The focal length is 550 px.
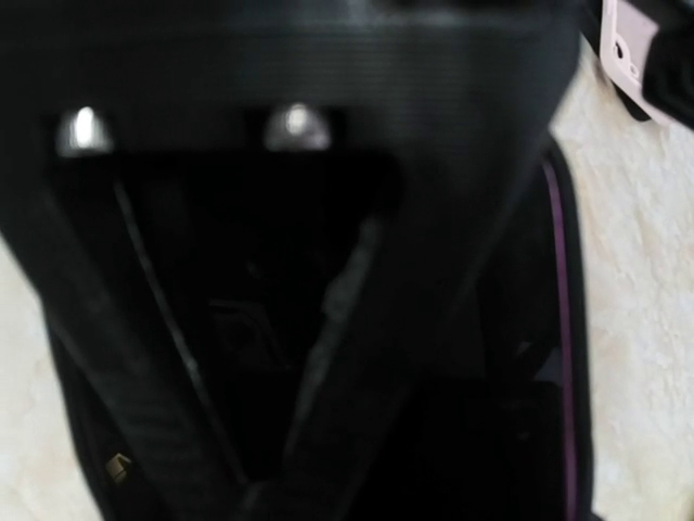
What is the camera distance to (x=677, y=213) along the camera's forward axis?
0.343 metres

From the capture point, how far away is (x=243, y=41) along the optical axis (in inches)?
1.73

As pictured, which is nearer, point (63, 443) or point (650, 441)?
point (63, 443)

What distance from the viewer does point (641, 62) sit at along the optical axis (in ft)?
1.115

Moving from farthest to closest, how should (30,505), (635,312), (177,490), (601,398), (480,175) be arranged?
(635,312), (601,398), (30,505), (177,490), (480,175)

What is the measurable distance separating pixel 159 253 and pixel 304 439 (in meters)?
0.030

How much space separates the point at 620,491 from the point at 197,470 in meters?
0.269

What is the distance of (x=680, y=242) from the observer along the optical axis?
33.6 cm

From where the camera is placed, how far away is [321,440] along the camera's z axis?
63 mm

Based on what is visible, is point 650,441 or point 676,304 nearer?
point 650,441

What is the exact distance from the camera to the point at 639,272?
12.03 inches

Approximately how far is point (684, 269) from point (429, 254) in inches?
13.99

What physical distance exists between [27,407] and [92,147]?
0.142 m

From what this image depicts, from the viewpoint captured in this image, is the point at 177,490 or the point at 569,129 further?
the point at 569,129

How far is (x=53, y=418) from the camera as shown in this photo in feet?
0.521

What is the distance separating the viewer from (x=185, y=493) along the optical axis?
7.0 cm

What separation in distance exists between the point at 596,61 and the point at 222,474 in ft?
1.214

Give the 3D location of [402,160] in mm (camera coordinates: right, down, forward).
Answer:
(5, -9, 48)

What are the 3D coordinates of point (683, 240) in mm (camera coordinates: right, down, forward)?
(232, -14, 339)

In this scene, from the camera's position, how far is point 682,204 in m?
0.350

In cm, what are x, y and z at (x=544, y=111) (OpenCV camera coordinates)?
(1.7, -1.3, 4.5)

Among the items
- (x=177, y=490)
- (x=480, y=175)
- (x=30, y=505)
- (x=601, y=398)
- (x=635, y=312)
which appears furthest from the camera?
(x=635, y=312)
